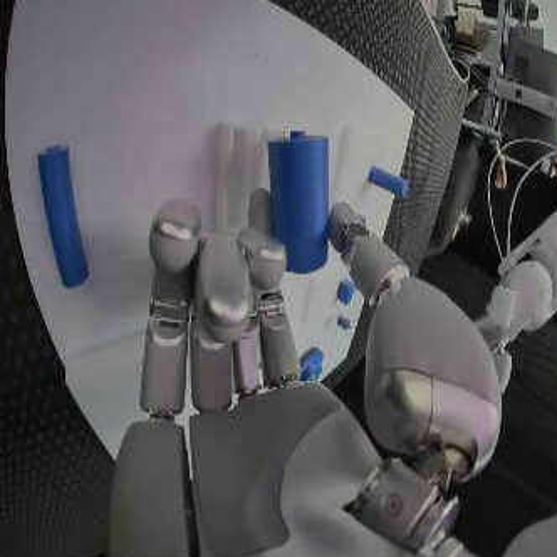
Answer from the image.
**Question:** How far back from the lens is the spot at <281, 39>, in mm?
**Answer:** Close to 109 millimetres.

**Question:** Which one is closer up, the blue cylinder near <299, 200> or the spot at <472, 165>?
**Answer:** Closer: the blue cylinder near <299, 200>

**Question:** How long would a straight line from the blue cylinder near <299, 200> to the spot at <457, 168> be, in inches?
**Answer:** Around 55.4 inches.

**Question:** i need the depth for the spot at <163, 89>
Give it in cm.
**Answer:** About 8.9 centimetres.

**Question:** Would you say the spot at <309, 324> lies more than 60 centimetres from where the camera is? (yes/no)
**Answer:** No

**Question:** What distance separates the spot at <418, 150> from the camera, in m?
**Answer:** Its depth is about 0.303 metres.

